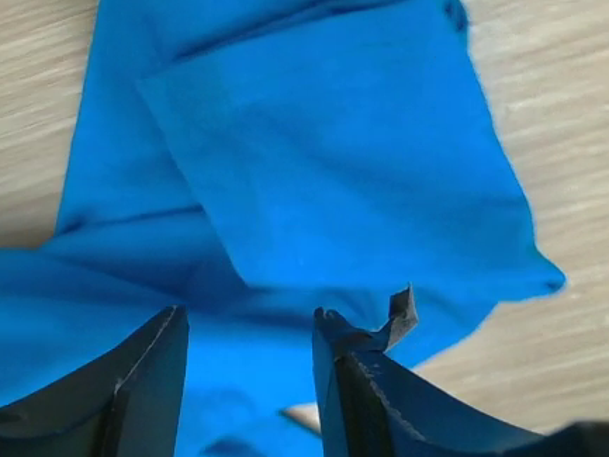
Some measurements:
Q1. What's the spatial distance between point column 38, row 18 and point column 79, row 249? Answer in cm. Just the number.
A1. 8.3

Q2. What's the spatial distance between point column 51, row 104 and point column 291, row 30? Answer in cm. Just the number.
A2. 9.1

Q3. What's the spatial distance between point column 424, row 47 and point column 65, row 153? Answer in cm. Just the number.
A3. 13.4

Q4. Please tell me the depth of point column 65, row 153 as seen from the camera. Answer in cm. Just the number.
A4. 20.4

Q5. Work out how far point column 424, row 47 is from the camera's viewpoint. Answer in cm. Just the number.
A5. 18.3

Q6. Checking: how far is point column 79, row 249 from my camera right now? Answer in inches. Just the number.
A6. 8.2

